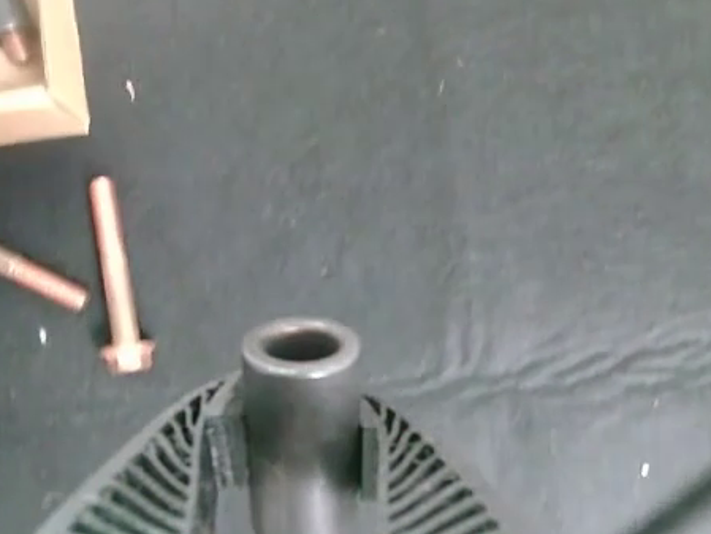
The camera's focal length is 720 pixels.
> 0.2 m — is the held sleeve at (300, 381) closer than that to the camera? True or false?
True
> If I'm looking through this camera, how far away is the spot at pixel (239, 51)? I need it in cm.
27.3 cm
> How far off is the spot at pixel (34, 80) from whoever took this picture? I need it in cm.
26.9 cm
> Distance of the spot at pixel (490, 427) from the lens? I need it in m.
0.273 m
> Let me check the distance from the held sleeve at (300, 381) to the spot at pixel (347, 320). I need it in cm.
16.2 cm
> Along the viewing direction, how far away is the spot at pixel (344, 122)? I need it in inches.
10.8 in
